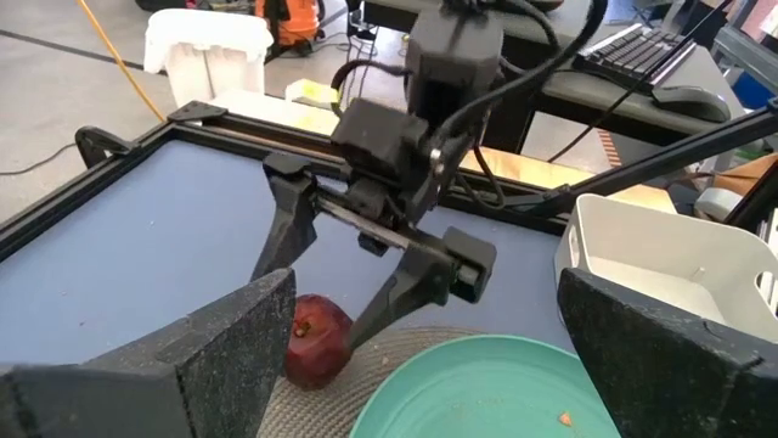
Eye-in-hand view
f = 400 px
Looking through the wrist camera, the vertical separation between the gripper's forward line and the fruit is 112 millimetres down.
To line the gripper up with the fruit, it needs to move 61 millimetres to the left.
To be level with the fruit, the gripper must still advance 131 millimetres.
